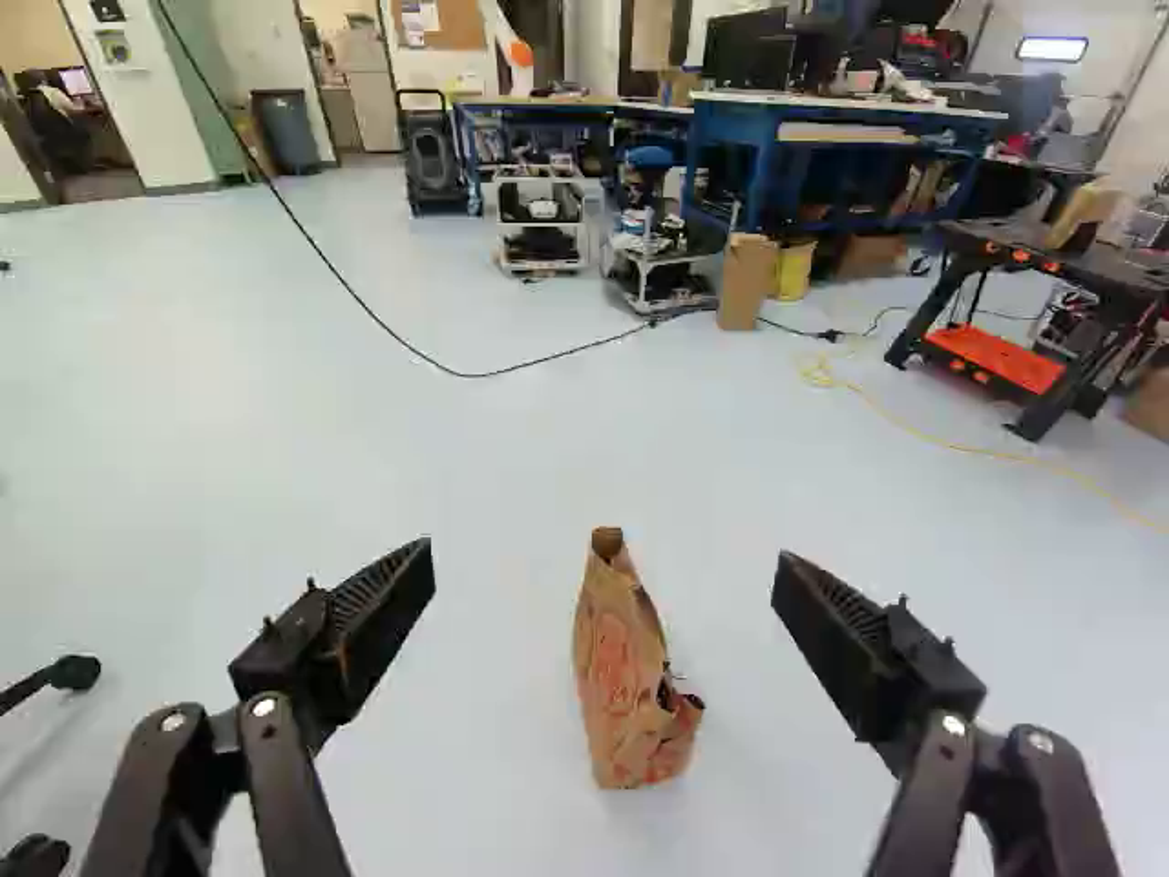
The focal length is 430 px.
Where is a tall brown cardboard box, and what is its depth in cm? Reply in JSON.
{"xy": [746, 284], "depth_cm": 223.3}
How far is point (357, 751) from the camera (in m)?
0.840
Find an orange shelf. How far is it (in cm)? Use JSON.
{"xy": [998, 359], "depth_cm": 188.4}
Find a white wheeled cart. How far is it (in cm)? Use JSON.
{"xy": [543, 223], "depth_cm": 261.9}
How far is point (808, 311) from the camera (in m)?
2.600
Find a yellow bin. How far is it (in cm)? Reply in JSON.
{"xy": [795, 273], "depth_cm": 263.6}
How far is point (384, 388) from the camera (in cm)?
184.5
